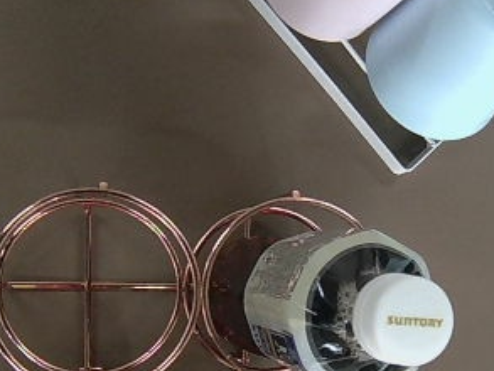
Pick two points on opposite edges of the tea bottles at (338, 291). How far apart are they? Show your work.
Physical size ~ 5.7 cm
Endpoints: (305, 370), (365, 231)
Size in pixels = sqrt((365 - 305)**2 + (370 - 231)**2) = 151 px
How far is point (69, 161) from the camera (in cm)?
43.2
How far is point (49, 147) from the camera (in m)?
0.428
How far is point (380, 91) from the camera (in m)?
0.392
